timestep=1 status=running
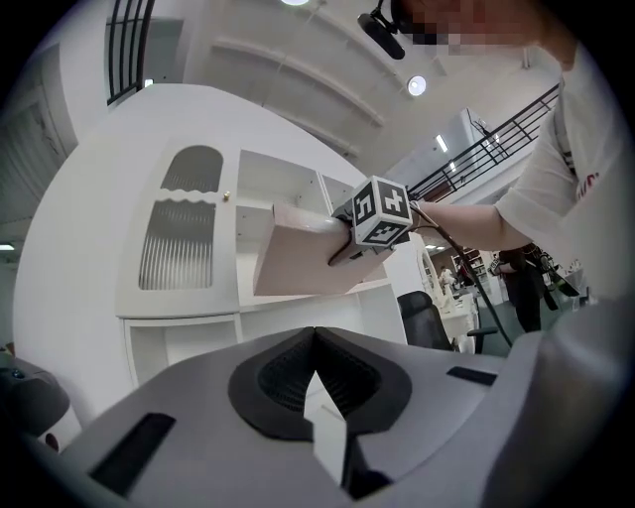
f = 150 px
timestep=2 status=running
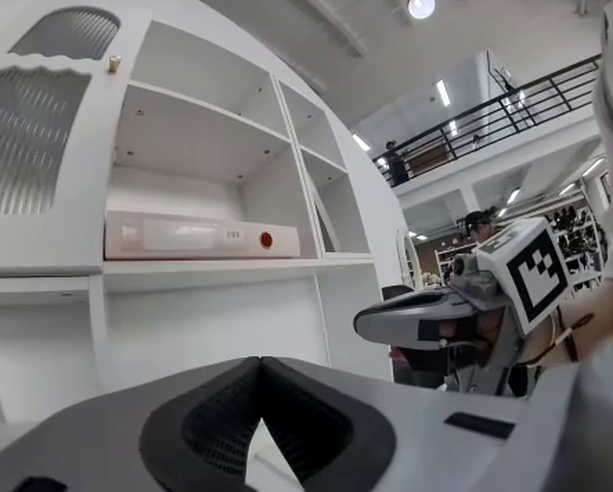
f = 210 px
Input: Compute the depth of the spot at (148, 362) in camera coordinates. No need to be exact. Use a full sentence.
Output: From the viewpoint of this photo, the spot at (148, 362) is 312 millimeters away.
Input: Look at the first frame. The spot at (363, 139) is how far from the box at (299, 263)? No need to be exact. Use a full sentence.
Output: Measured in 3D, the distance from the box at (299, 263) to the spot at (363, 139) is 5636 millimeters.
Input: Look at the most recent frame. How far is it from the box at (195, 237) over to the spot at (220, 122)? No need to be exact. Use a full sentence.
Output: The straight-line distance between the box at (195, 237) and the spot at (220, 122) is 274 millimeters.
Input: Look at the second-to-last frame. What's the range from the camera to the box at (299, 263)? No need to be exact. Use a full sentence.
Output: Along the camera's viewing axis, the box at (299, 263) is 296 millimeters out.
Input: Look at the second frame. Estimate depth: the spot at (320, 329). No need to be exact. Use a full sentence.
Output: The spot at (320, 329) lies at roughly 759 millimeters from the camera.
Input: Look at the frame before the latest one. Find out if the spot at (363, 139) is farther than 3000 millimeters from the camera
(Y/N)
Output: Y
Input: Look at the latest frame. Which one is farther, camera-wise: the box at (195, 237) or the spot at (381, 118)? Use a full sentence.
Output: Of the pair the box at (195, 237) and the spot at (381, 118), the one farther out is the spot at (381, 118).
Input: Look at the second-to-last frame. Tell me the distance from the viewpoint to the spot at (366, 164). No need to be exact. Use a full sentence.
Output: Measured from the camera, the spot at (366, 164) is 4672 millimeters away.
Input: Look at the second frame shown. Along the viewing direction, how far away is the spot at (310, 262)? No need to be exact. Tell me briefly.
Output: The spot at (310, 262) sits 413 millimeters from the camera.
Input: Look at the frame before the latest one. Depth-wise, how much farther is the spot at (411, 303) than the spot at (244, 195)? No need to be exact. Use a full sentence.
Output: The extra depth of the spot at (411, 303) over the spot at (244, 195) is 322 millimeters.
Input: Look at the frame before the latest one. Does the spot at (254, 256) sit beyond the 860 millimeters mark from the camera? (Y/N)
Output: N
